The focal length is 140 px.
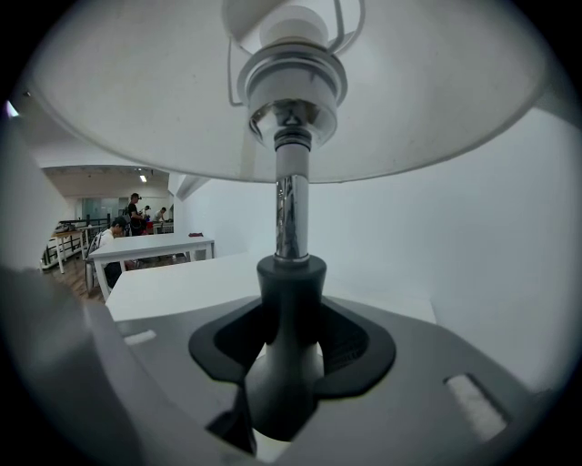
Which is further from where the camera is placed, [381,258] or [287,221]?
[381,258]

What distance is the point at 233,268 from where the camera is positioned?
0.492 meters

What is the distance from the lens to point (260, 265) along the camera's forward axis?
8.0cm

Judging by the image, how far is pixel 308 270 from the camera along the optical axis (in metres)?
0.076

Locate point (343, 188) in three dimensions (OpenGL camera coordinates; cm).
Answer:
(13.8, 11.7, -36.5)

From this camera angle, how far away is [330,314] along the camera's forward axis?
80mm

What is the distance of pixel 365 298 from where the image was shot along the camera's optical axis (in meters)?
0.324

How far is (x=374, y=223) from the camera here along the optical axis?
31.5cm

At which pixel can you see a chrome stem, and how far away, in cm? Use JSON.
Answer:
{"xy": [291, 218], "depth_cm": 7.8}

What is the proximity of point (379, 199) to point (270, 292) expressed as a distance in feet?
1.108

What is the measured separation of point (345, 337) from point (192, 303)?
1.154ft

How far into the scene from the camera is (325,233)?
0.411m

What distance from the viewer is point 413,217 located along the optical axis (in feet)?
0.831

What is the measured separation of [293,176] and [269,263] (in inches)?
2.13

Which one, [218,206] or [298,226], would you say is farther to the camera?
[218,206]

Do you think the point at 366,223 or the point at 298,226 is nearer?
the point at 298,226

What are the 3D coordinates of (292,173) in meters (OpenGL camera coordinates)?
(-0.001, 0.033, -0.076)

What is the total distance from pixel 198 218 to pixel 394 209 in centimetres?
175.4

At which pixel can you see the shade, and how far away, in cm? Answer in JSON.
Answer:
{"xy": [291, 166], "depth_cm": 7.6}
